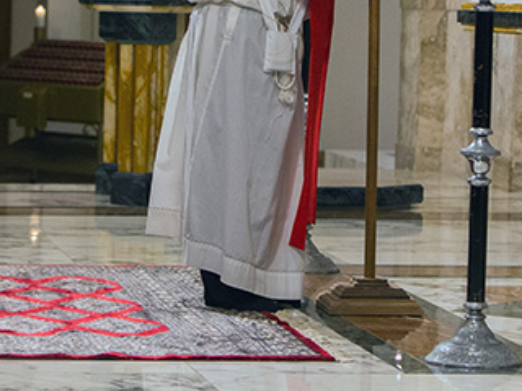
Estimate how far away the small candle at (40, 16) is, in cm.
1575.4
